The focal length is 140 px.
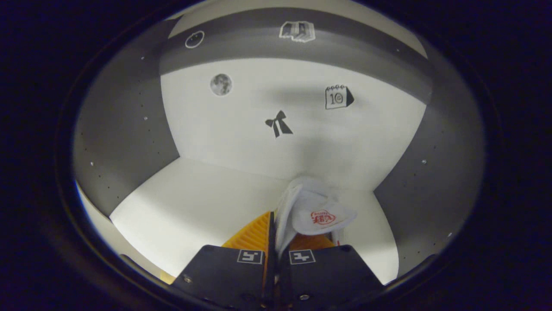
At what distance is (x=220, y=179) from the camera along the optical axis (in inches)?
10.32

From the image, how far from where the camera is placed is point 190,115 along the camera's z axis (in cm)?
21.4

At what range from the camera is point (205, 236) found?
0.471 ft

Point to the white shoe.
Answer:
[308, 211]

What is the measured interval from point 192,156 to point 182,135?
0.066 m

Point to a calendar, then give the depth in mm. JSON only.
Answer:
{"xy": [339, 97], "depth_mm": 154}

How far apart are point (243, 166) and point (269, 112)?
0.140 meters

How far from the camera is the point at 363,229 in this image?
0.557ft

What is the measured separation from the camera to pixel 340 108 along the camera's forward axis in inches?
6.45

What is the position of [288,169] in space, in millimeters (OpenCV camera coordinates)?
(21, 22, 259)

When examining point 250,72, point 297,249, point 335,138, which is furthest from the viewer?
point 335,138

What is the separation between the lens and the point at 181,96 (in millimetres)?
186

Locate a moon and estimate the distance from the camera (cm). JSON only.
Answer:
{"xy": [221, 84], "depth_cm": 16.8}

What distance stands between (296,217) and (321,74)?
187 millimetres

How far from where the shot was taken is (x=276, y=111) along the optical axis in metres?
0.187

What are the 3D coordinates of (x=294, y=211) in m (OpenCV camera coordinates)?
(0.017, 0.058, 0.124)

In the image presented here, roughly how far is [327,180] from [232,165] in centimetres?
19.9

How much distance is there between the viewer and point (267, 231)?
0.101 m

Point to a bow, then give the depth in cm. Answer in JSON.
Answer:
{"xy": [284, 129], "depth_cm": 20.5}

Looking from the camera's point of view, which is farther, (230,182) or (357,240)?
(230,182)

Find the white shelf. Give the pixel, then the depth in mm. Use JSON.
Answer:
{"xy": [185, 203], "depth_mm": 190}

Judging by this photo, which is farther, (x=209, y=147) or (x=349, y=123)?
(x=209, y=147)
